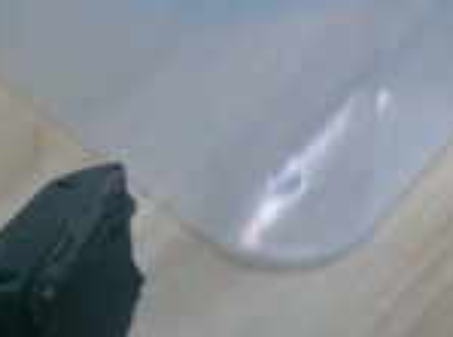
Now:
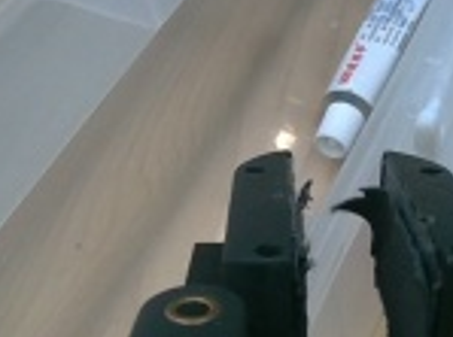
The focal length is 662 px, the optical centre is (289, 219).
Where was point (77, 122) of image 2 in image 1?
out of view
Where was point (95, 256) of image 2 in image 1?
out of view
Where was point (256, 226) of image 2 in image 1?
on the gripper
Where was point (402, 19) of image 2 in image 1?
out of view
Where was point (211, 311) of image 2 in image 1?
on the gripper
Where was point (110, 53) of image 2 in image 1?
out of view
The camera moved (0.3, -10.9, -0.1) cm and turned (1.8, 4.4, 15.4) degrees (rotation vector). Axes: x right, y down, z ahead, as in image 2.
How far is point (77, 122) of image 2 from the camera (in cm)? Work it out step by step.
Same point in image 1: out of view, so can't triangulate
Estimated depth ≈ 28.5 cm
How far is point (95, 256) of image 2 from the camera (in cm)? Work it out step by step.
Same point in image 1: out of view, so can't triangulate
Estimated depth ≈ 24.9 cm
